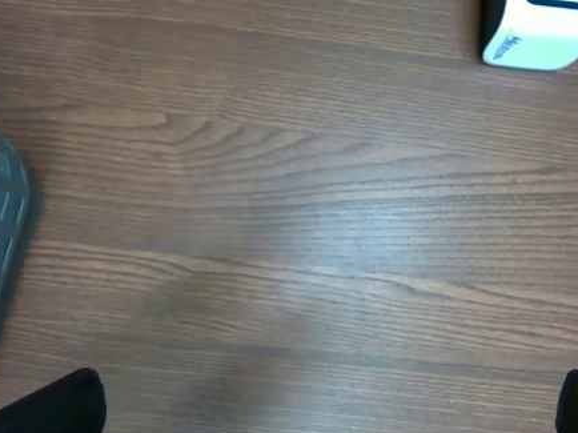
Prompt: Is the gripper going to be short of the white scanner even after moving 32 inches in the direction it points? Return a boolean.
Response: false

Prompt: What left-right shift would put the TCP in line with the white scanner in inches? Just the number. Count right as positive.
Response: 7.2

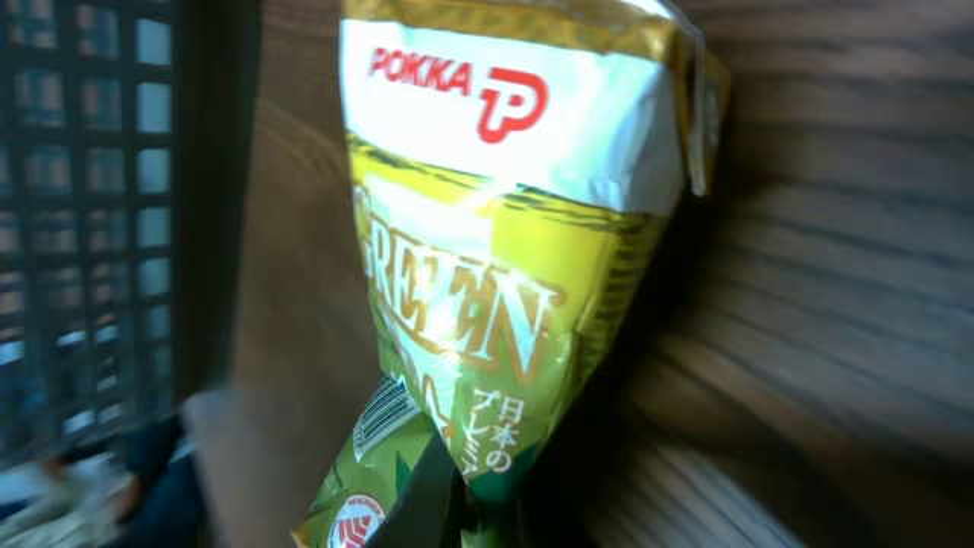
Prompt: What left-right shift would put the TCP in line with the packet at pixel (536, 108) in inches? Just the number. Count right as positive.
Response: 0.3

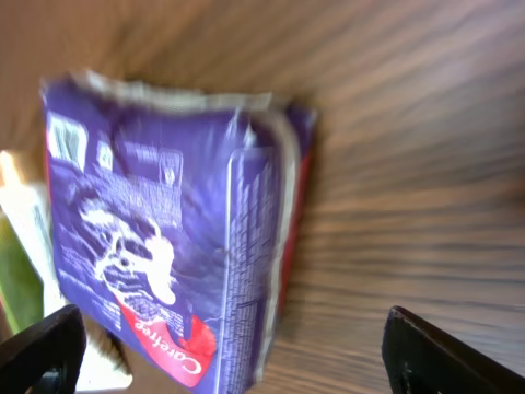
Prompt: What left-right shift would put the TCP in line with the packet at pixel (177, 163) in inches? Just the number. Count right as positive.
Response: -0.7

